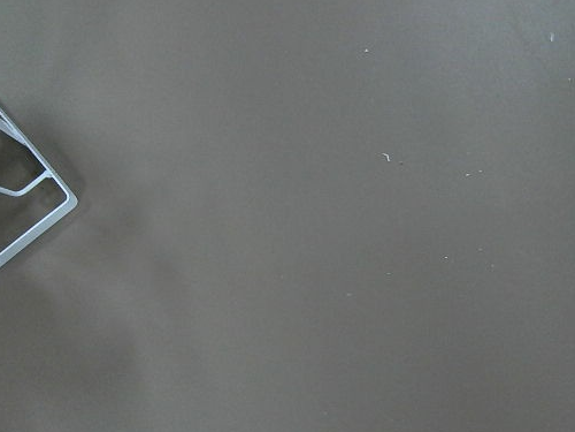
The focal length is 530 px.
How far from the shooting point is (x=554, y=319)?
366 mm

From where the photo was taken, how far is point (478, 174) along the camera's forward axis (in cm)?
39.1

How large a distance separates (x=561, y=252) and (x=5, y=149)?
41.3 cm

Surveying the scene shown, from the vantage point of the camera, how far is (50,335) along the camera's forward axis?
37.9cm

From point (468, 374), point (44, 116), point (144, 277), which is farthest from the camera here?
point (44, 116)

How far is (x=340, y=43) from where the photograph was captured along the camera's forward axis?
1.369 feet

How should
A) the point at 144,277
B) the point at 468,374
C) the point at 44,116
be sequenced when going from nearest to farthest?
the point at 468,374, the point at 144,277, the point at 44,116

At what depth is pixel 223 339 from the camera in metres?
0.37

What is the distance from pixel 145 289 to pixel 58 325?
64 mm

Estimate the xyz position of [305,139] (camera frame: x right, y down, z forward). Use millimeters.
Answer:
(13, -57, 402)

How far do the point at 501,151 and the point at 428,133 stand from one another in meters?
0.06

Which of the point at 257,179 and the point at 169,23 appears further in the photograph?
the point at 169,23

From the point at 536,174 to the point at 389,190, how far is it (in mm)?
111

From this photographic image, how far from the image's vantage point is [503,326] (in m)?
0.37

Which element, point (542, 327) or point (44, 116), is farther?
point (44, 116)

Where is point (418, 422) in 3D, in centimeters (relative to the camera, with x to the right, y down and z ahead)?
(8.8, 13.9, 35.6)

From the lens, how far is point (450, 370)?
362mm

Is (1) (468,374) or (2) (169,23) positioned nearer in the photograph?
(1) (468,374)

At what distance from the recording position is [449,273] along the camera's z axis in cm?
37.6

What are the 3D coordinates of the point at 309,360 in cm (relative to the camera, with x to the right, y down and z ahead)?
(1.6, 9.9, 36.8)

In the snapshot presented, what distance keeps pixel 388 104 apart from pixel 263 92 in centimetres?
9.5

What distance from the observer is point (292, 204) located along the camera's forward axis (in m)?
0.39

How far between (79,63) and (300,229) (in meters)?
0.21
